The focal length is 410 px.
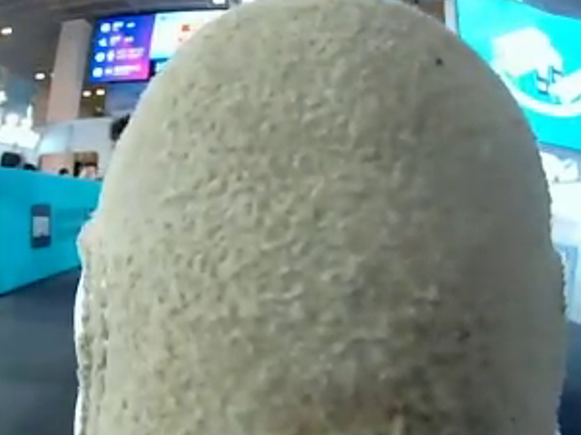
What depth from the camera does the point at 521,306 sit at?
0.058 metres

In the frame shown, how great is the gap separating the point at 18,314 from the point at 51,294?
0.284 ft

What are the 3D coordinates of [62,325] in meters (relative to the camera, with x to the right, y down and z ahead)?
(-0.187, 0.083, 0.290)

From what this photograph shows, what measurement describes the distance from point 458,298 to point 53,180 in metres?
0.562

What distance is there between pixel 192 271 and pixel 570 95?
5.997 ft

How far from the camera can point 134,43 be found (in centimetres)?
541.4

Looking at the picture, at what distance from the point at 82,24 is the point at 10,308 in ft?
20.556

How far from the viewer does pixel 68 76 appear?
5.021 metres

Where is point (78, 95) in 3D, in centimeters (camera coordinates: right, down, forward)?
(-294.4, -179.0, 503.7)

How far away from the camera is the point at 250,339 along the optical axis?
2.09 inches

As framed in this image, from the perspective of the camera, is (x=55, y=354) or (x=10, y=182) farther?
(x=10, y=182)

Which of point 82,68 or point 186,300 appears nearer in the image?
point 186,300

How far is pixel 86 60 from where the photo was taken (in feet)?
16.708

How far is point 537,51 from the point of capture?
138.3 cm

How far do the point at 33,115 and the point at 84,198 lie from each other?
5.826 meters

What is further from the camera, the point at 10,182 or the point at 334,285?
the point at 10,182

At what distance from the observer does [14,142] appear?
15.185ft

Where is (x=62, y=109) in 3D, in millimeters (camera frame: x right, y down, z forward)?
(-3156, -1607, 4981)

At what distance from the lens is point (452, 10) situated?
144.5 cm

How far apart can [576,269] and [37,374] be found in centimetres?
232.1

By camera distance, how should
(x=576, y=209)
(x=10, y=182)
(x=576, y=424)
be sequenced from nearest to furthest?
(x=576, y=424), (x=10, y=182), (x=576, y=209)

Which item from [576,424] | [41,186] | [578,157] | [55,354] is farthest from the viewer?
[578,157]

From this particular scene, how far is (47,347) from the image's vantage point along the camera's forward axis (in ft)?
0.791
